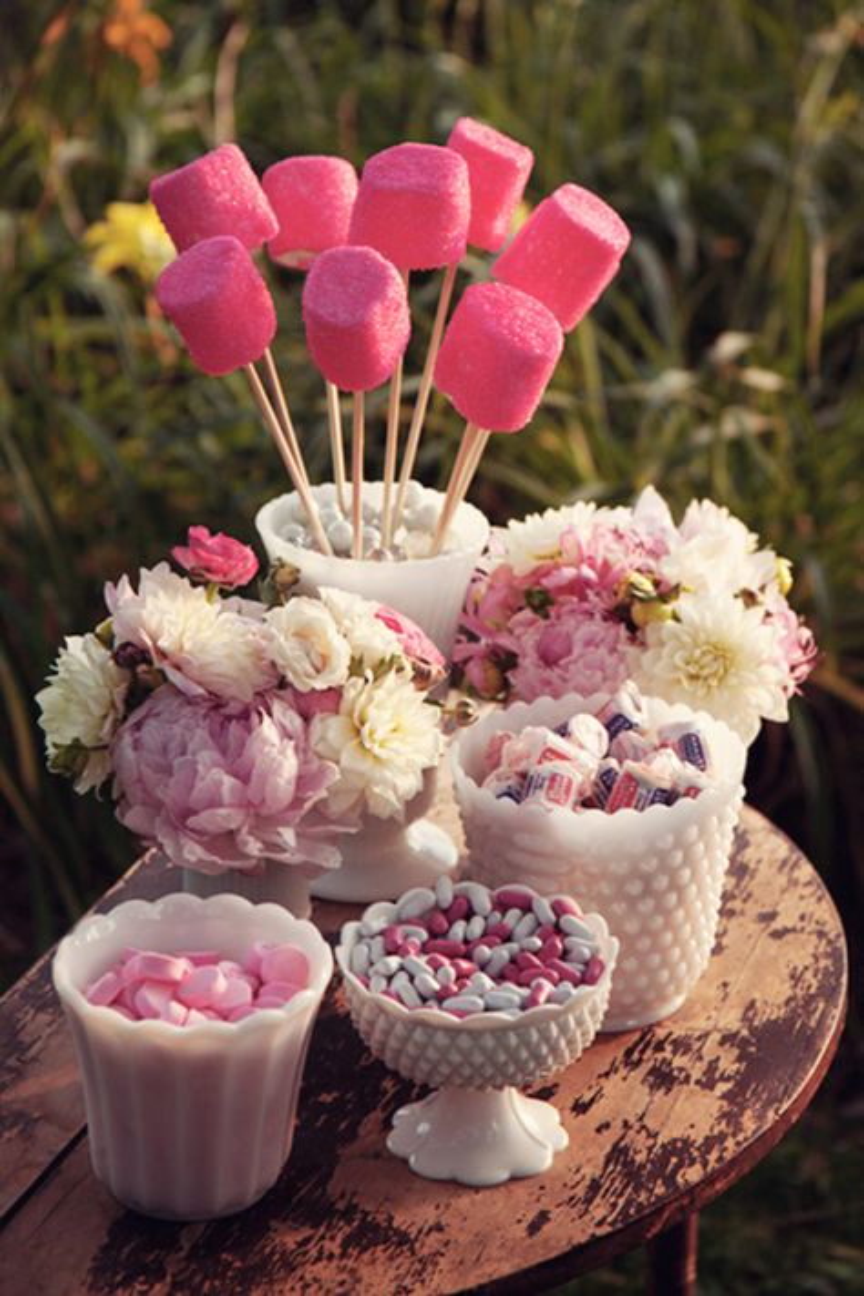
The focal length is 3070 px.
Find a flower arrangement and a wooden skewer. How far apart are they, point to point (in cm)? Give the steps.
Flower arrangement: pixel (241, 709), depth ≈ 126.0 cm
Wooden skewer: pixel (423, 390), depth ≈ 138.6 cm
Offset in the image plane ≈ 16.0 cm
Depth offset = 138.6 − 126.0 = 12.6 cm
Straight-line distance = √(offset in the image plane² + depth offset²) = √(16.0² + 12.6²) = 20.4 cm
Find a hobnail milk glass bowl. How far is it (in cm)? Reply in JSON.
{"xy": [615, 853], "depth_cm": 127.1}
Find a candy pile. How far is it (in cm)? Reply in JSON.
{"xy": [478, 950], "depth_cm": 122.4}
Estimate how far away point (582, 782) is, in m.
1.29
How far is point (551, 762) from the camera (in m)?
1.28
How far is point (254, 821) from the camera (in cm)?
125.5
